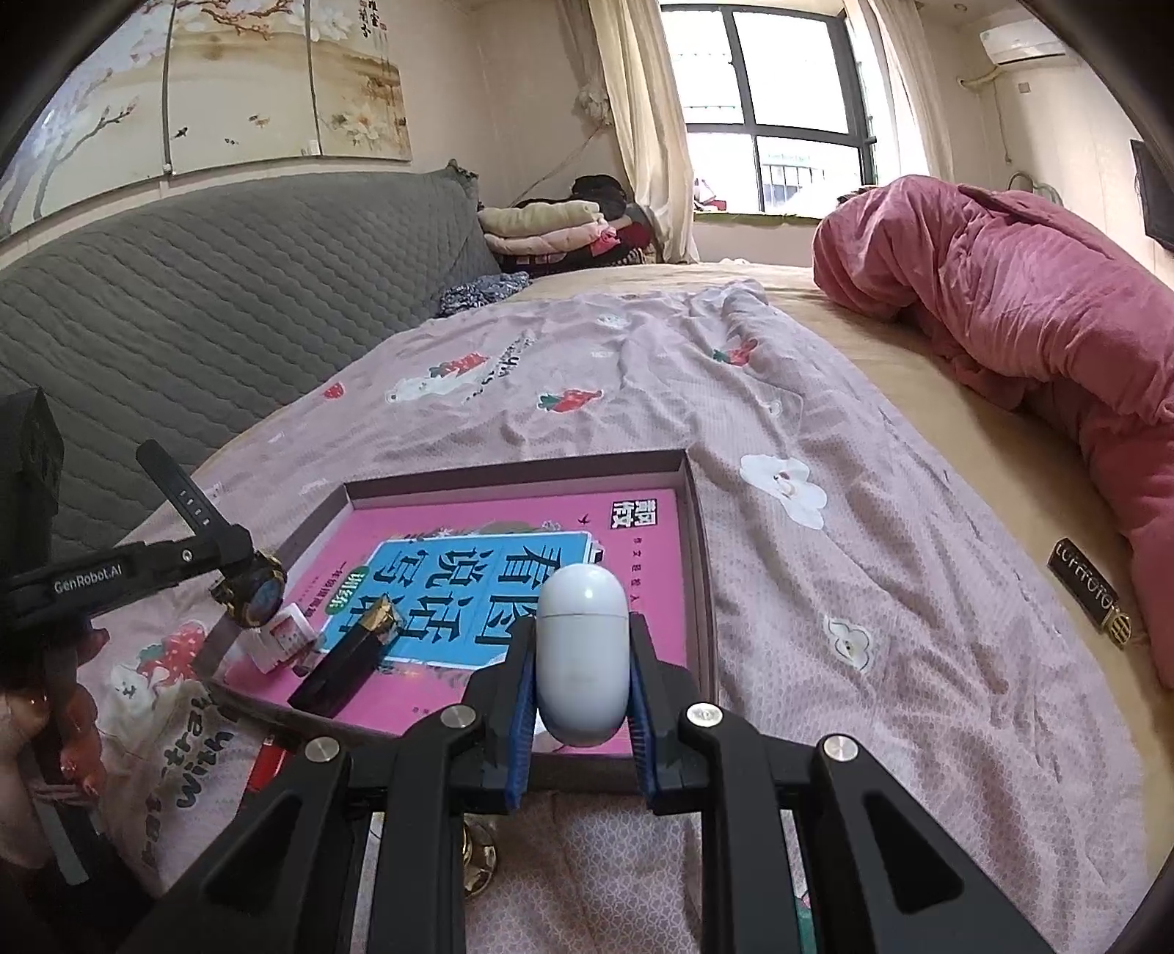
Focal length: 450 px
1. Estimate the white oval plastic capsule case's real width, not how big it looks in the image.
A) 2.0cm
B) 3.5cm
A) 2.0cm
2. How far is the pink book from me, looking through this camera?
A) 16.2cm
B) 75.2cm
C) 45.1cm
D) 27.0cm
D) 27.0cm
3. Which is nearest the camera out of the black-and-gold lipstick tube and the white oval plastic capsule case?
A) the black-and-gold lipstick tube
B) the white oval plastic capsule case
B) the white oval plastic capsule case
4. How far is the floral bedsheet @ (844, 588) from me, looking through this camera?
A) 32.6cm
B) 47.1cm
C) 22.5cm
C) 22.5cm
